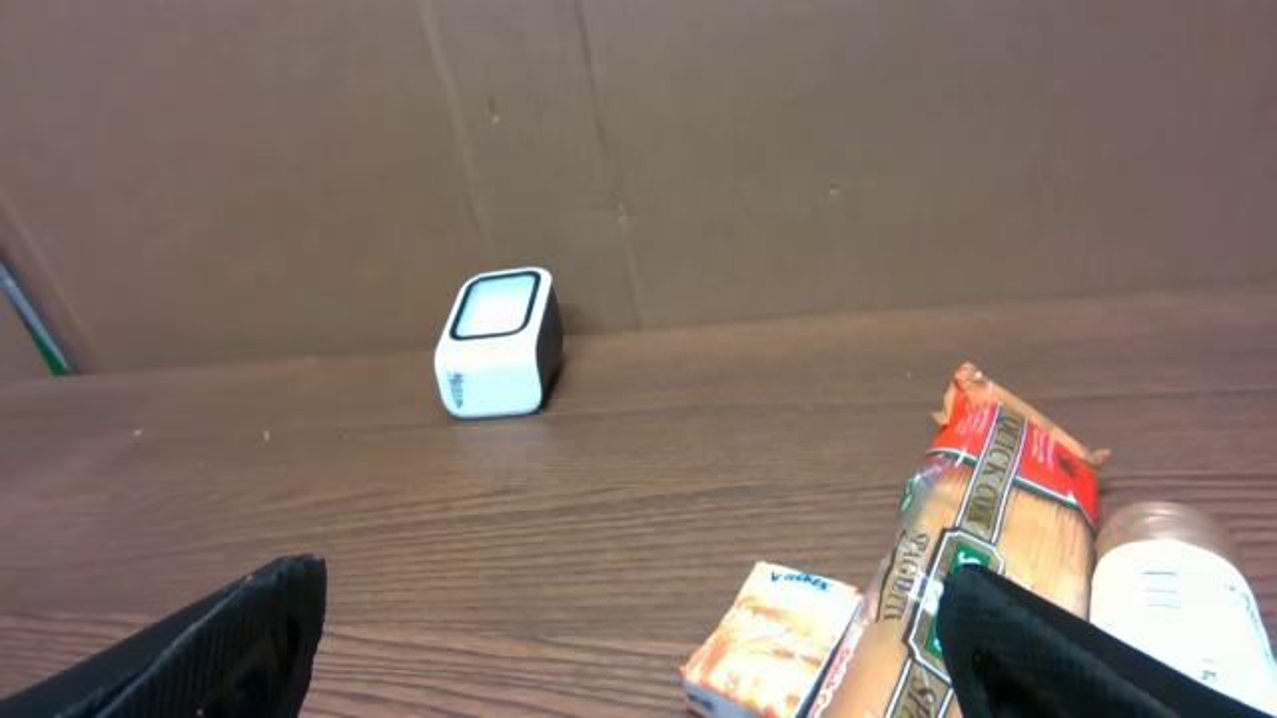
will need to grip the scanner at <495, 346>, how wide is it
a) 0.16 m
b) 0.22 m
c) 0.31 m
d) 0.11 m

d) 0.11 m

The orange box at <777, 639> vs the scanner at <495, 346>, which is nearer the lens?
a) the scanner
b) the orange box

b) the orange box

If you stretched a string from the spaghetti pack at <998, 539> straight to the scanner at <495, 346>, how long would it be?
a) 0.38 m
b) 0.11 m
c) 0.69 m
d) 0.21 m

a) 0.38 m

